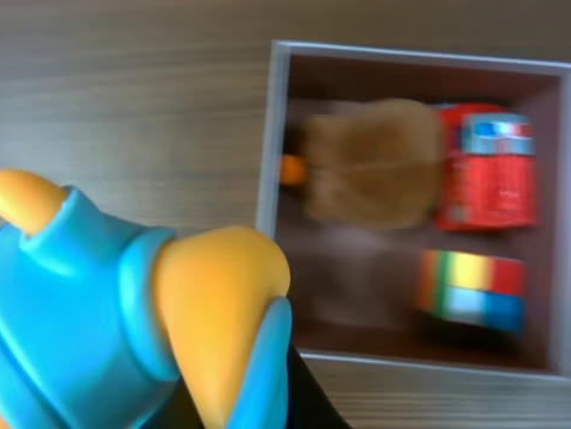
Q1. What is the distance between the camera and the surface at (325, 162)?
A1. The depth is 26.1 cm.

Q2. Can you tell if the surface at (289, 203) is more than 16 cm away from the camera?
A2. yes

Q3. Tell me how far into the scene the surface at (534, 210) sits, measured from the camera.
A3. Its depth is about 26.8 cm.

Q4. Let me know the depth of the surface at (503, 19).
A4. The depth is 34.8 cm.

Q5. How far is the surface at (307, 399) from where the picture was taken?
A5. About 6.3 cm from the camera.

Q6. Now find how far the surface at (502, 179) is from the surface at (307, 399).
A6. Roughly 25.1 cm in a straight line.

